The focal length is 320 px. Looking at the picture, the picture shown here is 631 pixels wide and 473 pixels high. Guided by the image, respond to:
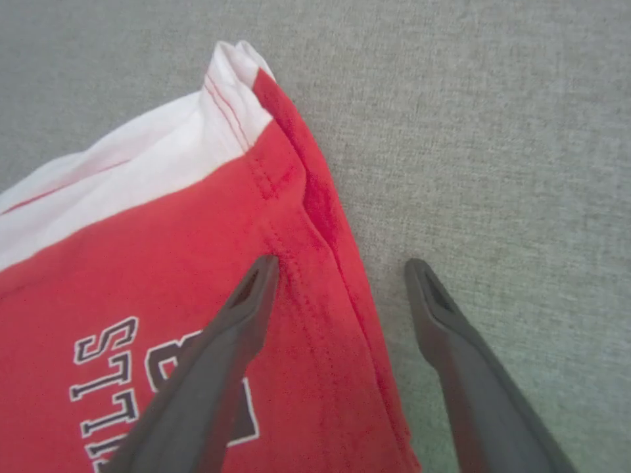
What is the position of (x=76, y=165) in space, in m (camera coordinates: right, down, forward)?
(-0.100, -0.030, 0.137)

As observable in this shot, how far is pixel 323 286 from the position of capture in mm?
104

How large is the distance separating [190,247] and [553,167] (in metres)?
0.126

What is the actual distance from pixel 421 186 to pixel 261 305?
65 mm

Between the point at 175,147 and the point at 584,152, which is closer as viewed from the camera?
the point at 584,152

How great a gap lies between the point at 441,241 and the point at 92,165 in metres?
0.141

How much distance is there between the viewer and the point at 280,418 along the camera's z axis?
9.7cm

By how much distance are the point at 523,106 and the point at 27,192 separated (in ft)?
0.660

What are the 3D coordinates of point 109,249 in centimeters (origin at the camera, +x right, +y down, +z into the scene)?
(-7.8, 0.5, 12.5)

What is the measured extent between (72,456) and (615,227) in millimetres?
190

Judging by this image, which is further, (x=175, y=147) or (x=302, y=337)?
(x=175, y=147)

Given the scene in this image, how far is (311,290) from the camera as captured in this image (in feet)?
0.341

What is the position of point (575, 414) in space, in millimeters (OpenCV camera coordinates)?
(73, 50, 86)

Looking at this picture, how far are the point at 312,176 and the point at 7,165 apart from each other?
15.9 centimetres

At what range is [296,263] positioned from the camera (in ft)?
0.351

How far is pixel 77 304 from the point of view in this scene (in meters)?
0.123

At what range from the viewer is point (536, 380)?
9.0cm

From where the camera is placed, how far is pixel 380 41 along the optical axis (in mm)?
126

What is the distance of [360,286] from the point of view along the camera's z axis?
0.337ft

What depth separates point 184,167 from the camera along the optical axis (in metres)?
0.125
